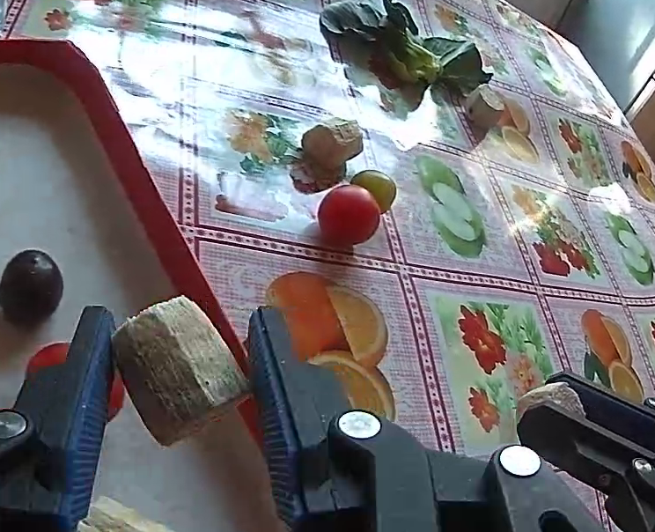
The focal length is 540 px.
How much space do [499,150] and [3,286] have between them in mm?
412

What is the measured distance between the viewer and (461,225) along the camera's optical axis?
36.1 cm

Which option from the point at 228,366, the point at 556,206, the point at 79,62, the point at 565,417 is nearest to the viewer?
the point at 228,366

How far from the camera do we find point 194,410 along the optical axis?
0.335ft

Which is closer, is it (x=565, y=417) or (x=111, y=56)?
(x=565, y=417)

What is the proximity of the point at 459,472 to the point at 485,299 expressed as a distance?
0.255 m

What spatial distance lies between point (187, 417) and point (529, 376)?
0.842 feet

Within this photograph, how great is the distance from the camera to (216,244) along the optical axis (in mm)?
253

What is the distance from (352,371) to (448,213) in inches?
6.13

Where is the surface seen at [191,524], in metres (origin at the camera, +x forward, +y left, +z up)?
(0.173, 0.042, -0.093)

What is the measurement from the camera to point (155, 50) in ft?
1.053

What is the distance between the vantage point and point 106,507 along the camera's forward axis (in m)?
0.143

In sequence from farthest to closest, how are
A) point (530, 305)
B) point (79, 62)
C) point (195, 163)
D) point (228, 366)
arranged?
point (530, 305), point (195, 163), point (79, 62), point (228, 366)

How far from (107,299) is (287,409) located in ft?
0.462

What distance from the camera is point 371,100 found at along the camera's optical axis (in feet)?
1.318

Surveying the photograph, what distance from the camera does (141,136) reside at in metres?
0.269

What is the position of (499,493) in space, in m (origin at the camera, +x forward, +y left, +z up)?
(0.074, -0.028, -0.034)

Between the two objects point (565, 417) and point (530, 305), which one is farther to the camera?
point (530, 305)

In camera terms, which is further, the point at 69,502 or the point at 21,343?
the point at 21,343

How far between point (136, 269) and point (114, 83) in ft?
0.441

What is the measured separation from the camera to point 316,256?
0.280 metres

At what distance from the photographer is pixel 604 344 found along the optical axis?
0.368 meters

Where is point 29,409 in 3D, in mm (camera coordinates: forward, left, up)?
(80, 48, -26)
